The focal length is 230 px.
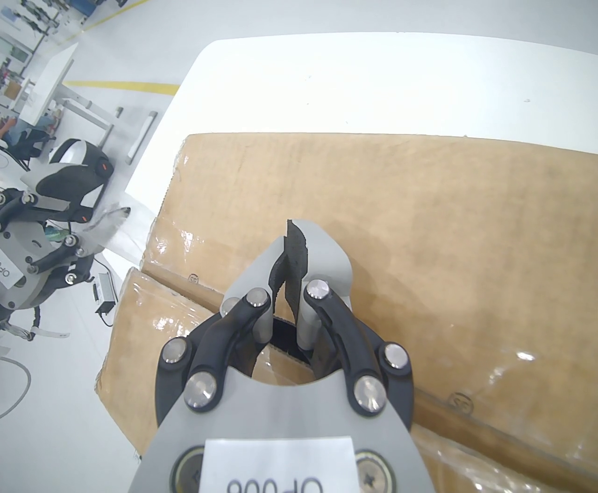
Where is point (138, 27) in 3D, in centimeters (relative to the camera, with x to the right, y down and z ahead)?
(-178.2, -243.9, 235.1)

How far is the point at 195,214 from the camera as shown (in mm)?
171

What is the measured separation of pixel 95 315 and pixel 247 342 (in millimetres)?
2014

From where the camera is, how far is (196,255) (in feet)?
0.535

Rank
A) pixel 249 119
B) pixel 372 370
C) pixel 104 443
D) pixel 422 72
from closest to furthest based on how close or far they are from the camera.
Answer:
pixel 372 370
pixel 422 72
pixel 249 119
pixel 104 443

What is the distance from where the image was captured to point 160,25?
2090mm

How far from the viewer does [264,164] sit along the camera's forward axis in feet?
0.491

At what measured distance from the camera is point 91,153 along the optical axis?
5.360 feet

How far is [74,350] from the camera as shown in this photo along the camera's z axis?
4.956 ft

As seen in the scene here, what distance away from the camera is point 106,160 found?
1739mm

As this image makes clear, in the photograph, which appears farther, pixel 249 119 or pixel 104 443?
pixel 104 443

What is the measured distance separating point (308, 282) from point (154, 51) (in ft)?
9.589

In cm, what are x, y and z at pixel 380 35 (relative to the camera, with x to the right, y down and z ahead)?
(12.9, -30.0, 31.1)

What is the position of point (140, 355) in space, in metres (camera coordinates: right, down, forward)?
(-0.113, 0.087, 0.159)

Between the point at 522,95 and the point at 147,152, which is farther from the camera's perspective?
the point at 147,152

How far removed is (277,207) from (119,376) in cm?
17.9

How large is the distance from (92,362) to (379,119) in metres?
2.074

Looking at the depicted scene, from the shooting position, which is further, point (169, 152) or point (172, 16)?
point (172, 16)

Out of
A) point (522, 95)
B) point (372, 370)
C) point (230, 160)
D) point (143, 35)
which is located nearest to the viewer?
point (372, 370)

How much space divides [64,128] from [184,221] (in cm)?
394.9

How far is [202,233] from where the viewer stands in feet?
0.536

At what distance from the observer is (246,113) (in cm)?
40.0

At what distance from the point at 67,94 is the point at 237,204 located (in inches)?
80.33
